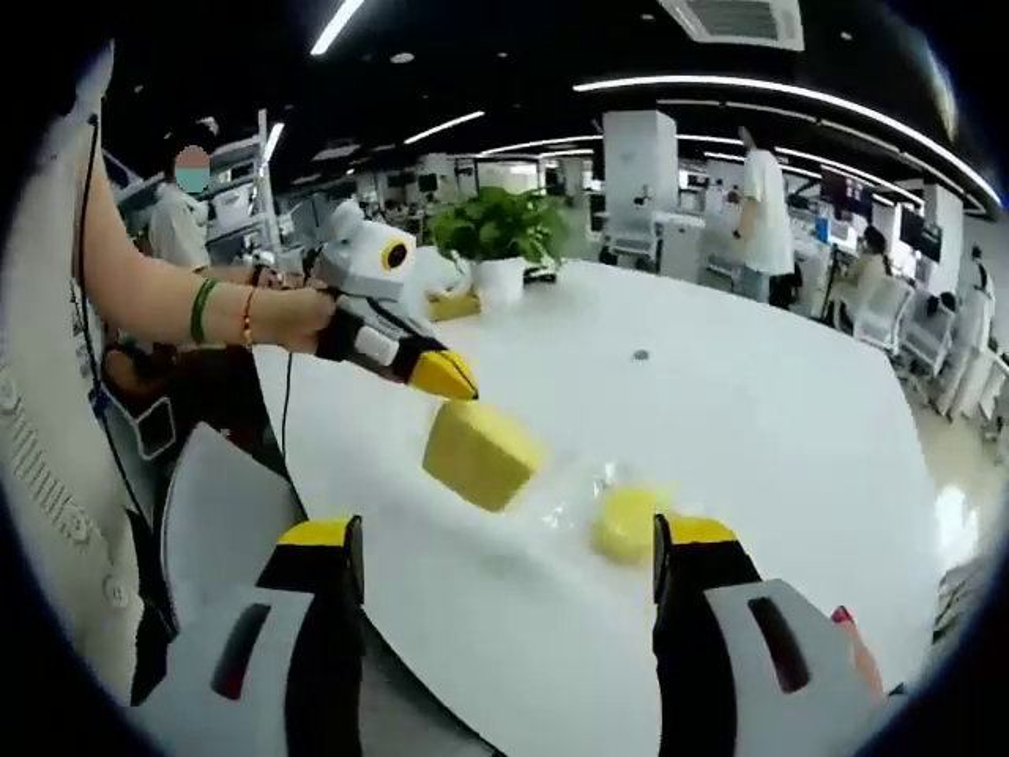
<question>What is the 3D position of the potted plant relative to the camera, given as x, y, z in m with axes x right, y down, z forward?</question>
<answer>(-0.020, -0.358, 0.776)</answer>
